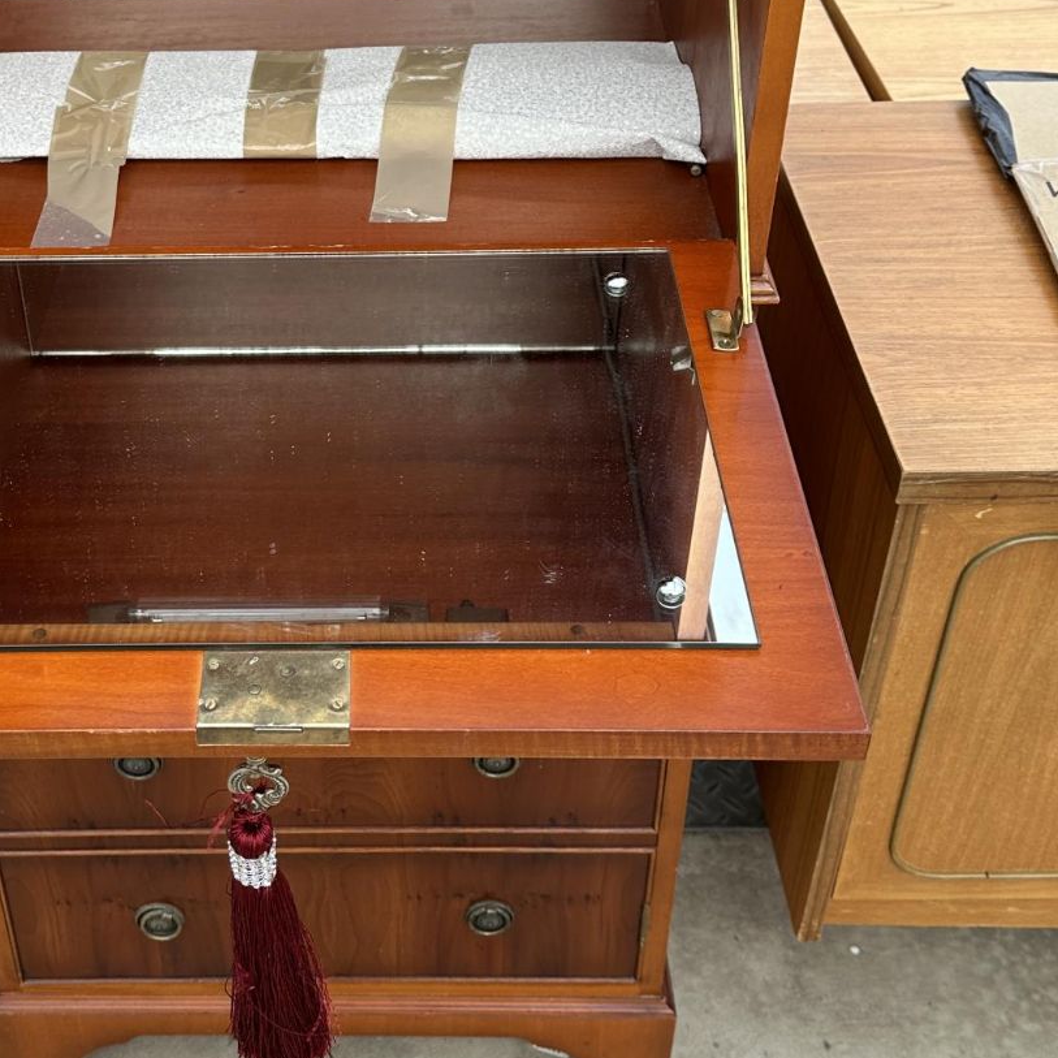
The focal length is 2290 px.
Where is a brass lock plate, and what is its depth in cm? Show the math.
Pixel: (275, 696)
Edge pixels: (198, 702), (350, 694)
Size in the image = √((350 - 198)² + (702 - 694)²) = 152 px
Physical size ≈ 6.3 cm
Distance = focal length · physical size / size in the image = 2290 · 6.3 / 152 = 94.9 cm
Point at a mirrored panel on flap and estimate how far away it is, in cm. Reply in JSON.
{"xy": [275, 462], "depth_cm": 116.3}
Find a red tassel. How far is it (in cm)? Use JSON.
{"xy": [270, 959], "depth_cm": 110.6}
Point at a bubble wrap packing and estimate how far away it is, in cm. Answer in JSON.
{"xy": [348, 102], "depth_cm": 120.6}
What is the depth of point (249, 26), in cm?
129.2
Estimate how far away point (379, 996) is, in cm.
131.1
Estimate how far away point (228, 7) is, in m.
1.31
